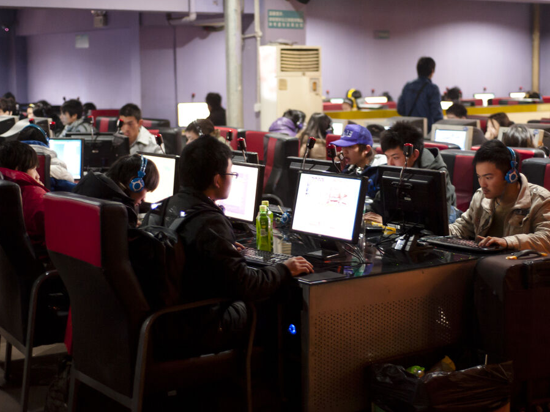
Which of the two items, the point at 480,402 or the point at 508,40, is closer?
the point at 480,402

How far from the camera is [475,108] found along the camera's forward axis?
1150 centimetres

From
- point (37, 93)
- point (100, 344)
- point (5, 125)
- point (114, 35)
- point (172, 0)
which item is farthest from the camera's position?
point (37, 93)

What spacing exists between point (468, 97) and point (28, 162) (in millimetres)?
14629

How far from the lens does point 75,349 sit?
2597 millimetres

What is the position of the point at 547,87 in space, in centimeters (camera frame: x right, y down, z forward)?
(666, -291, 1809)

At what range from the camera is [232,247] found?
2.53 meters

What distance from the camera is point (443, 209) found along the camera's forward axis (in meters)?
3.08

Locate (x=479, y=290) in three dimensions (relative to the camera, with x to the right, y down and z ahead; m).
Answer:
(0.83, 0.34, 2.97)

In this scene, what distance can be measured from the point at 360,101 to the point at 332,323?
10.7m

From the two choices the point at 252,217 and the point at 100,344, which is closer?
the point at 100,344

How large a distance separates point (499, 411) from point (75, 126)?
5427mm

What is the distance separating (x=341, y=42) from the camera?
14804 mm

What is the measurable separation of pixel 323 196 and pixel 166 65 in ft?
31.9

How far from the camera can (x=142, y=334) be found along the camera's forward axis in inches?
91.1

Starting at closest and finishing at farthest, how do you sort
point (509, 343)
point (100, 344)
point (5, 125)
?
point (100, 344), point (509, 343), point (5, 125)

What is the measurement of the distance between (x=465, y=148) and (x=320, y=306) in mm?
4312

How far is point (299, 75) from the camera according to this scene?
9123mm

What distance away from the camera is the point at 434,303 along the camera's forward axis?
9.93 ft

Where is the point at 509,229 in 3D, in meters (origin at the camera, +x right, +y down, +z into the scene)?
(1.04, 0.10, 3.27)

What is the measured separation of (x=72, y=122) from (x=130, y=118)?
236 centimetres

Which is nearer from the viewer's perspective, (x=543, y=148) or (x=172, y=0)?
(x=543, y=148)

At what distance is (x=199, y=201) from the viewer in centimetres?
263
